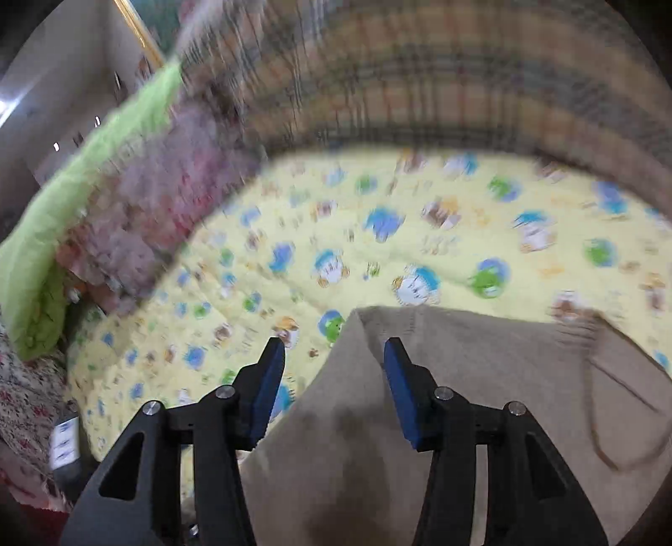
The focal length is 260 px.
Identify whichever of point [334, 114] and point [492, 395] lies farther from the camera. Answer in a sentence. I think point [334, 114].
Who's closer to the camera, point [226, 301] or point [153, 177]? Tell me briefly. Should be point [226, 301].
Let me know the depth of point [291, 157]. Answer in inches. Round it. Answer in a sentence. Its depth is about 14 in.
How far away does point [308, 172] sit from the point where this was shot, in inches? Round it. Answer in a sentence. The depth is 13 in.
